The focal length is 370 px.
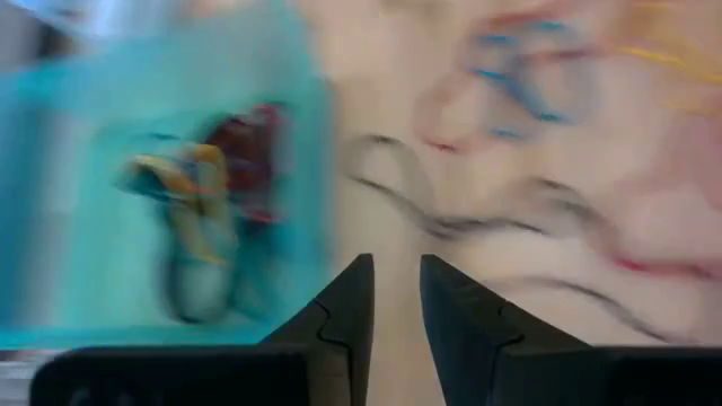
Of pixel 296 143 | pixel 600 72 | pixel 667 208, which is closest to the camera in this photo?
pixel 667 208

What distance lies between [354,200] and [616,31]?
0.18m

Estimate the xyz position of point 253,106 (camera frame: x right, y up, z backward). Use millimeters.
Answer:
(-82, 74, -268)

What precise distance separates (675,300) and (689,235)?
33 millimetres

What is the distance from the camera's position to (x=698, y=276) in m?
0.17

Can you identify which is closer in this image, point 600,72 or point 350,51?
point 600,72

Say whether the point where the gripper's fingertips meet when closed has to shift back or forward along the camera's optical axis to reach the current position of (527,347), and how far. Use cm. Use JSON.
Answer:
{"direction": "back", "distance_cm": 5.3}

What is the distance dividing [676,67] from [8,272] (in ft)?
1.51

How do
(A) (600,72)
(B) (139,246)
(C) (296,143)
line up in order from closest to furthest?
(A) (600,72)
(C) (296,143)
(B) (139,246)

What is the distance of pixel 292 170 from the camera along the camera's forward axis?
24.6cm

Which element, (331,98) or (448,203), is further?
(331,98)

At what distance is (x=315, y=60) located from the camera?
0.27 metres

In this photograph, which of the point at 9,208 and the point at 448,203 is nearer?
the point at 448,203

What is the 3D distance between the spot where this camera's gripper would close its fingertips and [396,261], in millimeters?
107

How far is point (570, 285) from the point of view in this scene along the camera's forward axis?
0.19 metres

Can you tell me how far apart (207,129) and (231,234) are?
3.08 inches

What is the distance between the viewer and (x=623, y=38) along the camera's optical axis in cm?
20.5

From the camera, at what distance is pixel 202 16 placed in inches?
12.19

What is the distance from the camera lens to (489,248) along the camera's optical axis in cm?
20.2

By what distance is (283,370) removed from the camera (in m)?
0.04

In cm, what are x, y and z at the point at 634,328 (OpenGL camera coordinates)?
(13.1, -5.9, -17.5)

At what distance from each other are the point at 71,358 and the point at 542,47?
25.3 centimetres

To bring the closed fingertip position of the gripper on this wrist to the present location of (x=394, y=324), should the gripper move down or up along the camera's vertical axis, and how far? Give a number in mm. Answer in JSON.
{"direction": "down", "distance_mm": 48}

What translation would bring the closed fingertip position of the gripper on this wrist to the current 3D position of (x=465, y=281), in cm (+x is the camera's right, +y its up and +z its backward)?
(1.4, 0.1, 2.3)

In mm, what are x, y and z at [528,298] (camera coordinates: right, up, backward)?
(86, -48, -191)

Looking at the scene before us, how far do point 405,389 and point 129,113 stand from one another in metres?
0.30

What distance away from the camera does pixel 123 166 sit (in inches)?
11.74
